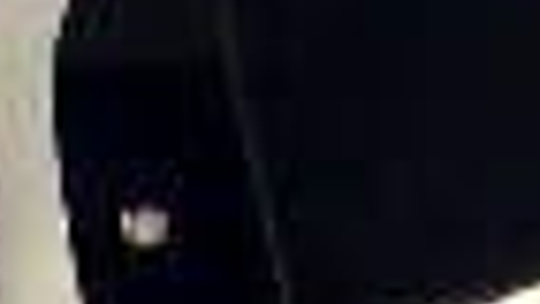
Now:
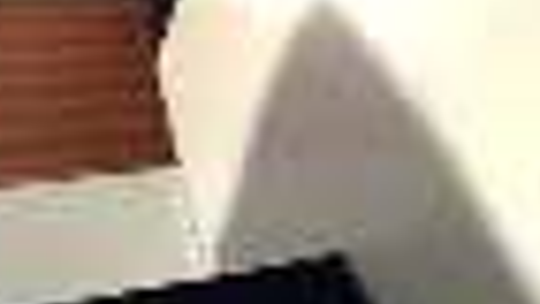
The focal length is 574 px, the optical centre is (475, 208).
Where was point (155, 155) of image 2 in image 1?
out of view
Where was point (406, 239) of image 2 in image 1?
out of view
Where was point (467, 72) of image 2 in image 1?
out of view
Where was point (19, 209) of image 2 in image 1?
out of view
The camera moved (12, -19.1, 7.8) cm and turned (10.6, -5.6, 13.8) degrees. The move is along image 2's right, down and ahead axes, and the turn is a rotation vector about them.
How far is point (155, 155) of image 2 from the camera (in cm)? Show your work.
Match in image 1: out of view, so can't triangulate
Depth by eye ≈ 277.8 cm
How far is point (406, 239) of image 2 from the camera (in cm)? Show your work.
Match in image 1: out of view, so can't triangulate
Depth by eye ≈ 32.3 cm
